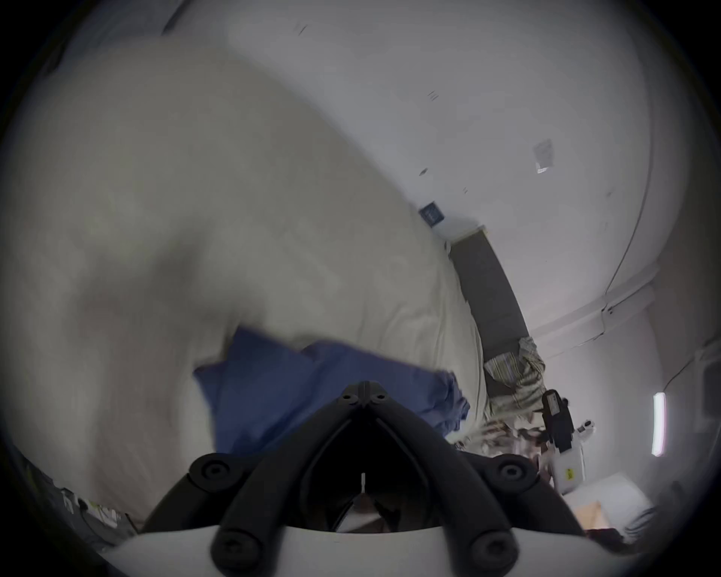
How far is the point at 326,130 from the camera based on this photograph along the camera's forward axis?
52.0 centimetres

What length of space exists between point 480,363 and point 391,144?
1207 mm

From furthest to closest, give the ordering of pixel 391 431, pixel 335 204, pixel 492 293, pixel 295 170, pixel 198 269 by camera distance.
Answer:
pixel 492 293, pixel 335 204, pixel 295 170, pixel 198 269, pixel 391 431

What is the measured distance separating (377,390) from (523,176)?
161.4 cm

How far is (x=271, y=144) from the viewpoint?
0.30 meters

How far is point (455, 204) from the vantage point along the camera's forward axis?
4.224ft

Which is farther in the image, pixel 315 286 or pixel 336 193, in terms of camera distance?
pixel 336 193

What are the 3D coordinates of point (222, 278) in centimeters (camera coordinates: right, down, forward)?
(-14.0, -1.1, 18.7)

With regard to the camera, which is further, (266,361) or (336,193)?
(336,193)

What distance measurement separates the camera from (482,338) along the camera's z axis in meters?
1.01

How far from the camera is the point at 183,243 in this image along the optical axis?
0.519 ft

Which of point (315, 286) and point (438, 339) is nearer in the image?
point (315, 286)

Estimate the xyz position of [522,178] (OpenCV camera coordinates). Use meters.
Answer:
(1.072, -0.737, 1.032)

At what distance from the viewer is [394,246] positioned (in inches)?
23.13

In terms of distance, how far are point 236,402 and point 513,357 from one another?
1118mm

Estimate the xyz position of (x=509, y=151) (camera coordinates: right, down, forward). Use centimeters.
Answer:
(87.1, -81.3, 88.5)

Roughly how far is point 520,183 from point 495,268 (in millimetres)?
656

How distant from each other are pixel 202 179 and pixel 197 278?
0.410ft

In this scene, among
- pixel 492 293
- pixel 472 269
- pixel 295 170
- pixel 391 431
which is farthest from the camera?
pixel 472 269

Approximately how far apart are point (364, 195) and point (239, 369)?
521mm

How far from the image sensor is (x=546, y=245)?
1.59m

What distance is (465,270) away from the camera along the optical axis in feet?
4.05

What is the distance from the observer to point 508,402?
759mm
